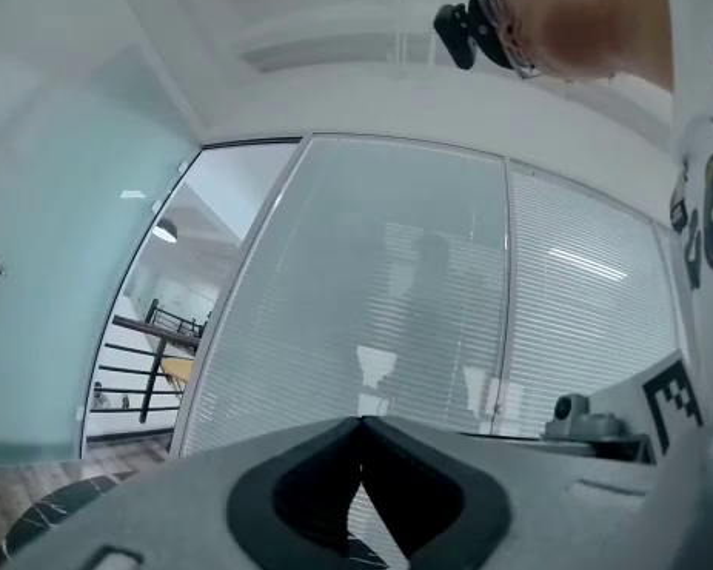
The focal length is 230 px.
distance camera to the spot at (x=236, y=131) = 143.6 centimetres.
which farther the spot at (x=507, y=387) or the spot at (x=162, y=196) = The spot at (x=162, y=196).
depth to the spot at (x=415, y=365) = 73.4 centimetres.
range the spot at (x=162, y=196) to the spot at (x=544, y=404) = 232.8 centimetres.
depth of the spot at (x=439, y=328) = 77.4 centimetres.
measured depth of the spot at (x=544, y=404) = 61.4 centimetres.
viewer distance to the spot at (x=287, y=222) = 105.0 centimetres.
